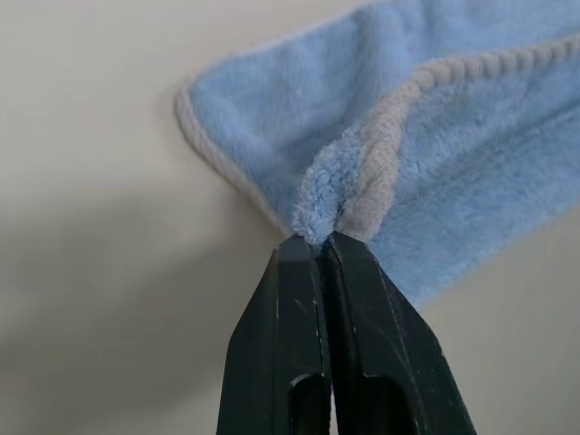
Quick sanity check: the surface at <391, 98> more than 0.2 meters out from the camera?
no

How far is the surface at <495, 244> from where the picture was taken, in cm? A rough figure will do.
13 centimeters

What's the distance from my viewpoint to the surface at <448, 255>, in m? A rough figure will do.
0.12 meters

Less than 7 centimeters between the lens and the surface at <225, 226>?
no

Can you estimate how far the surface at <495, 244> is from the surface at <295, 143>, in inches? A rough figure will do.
3 inches

